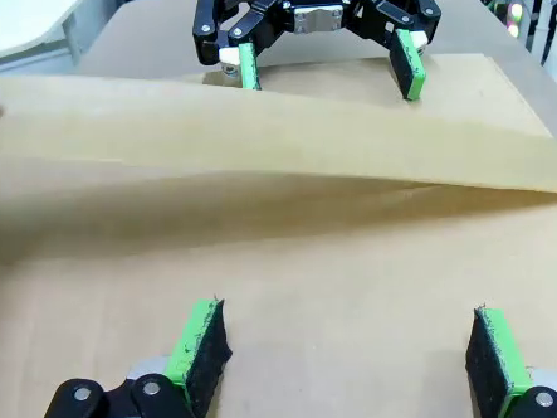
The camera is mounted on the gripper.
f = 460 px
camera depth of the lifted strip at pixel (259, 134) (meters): 0.187
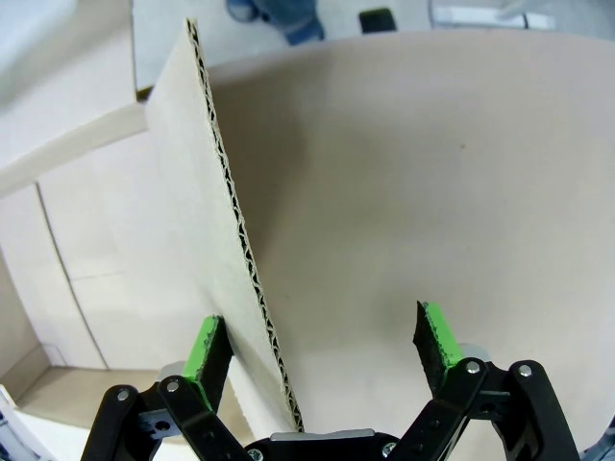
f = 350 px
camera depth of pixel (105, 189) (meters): 0.288
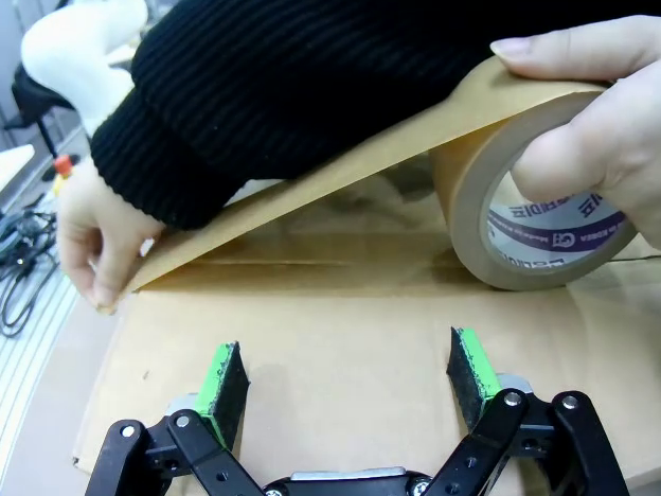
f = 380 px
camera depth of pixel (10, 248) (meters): 0.538
